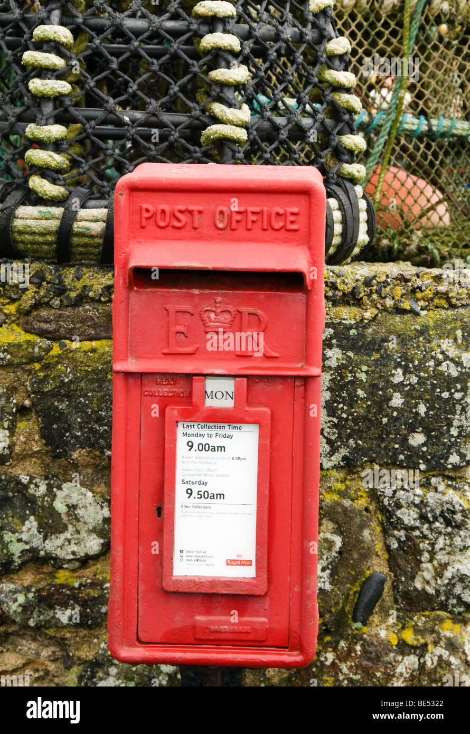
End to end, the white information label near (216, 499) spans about 18.0 centimeters.
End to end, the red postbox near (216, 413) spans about 58.5 centimeters.
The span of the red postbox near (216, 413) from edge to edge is 24.3 centimeters.
